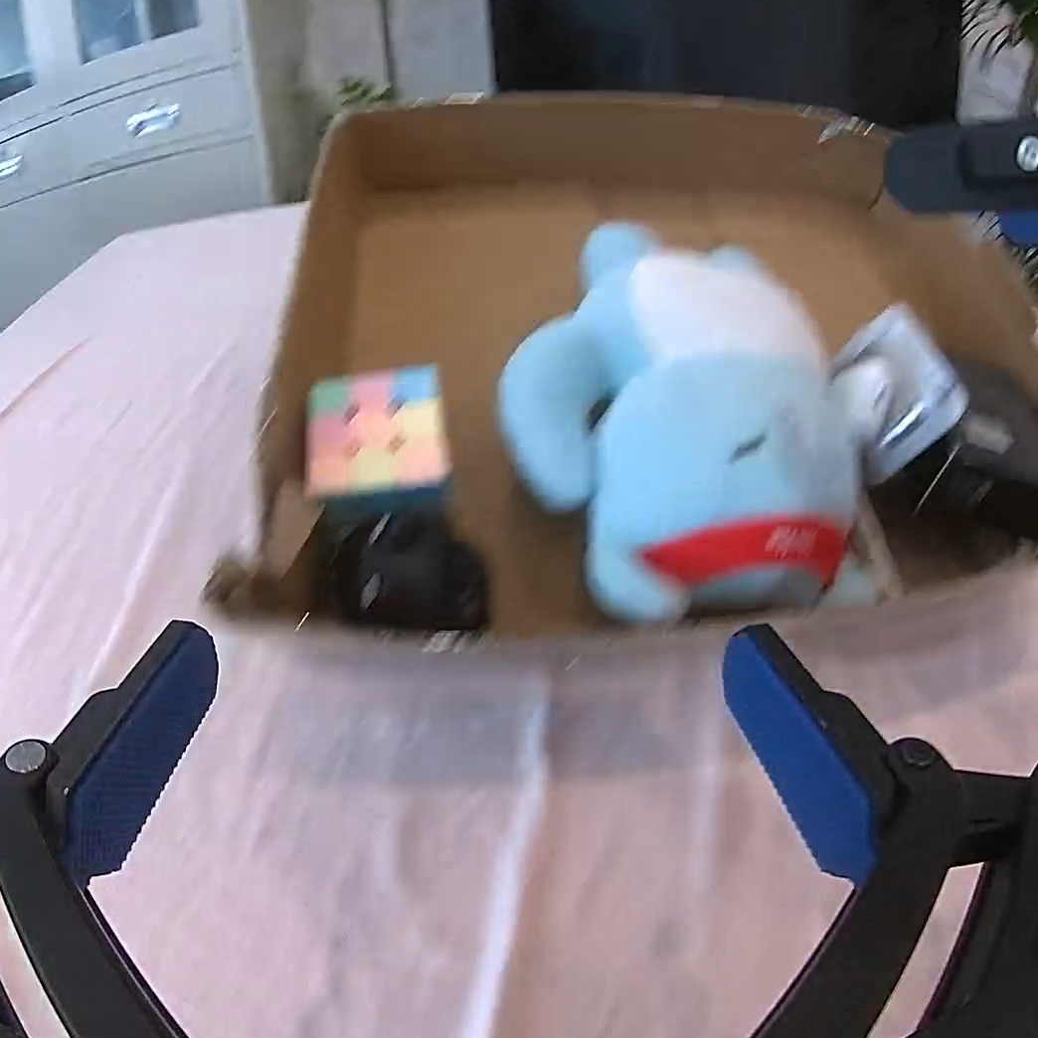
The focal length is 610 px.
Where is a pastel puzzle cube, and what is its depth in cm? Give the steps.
Pixel: (381, 432)
Opposite edges: (306, 455), (446, 437)
Apparent span = √((446 − 306)² + (455 − 437)²) = 141 px
Actual span ≈ 5.5 cm
Distance from the camera = focal length × actual span ÷ apparent span = 610 × 5.5 ÷ 141 = 23.8 cm
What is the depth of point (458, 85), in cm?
126.7
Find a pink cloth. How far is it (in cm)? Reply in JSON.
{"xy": [73, 526], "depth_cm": 32.3}
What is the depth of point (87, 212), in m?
1.085
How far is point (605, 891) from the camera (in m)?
0.165
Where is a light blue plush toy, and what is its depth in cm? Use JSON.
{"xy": [719, 427], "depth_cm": 20.0}
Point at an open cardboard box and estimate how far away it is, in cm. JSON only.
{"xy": [570, 113], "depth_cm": 36.2}
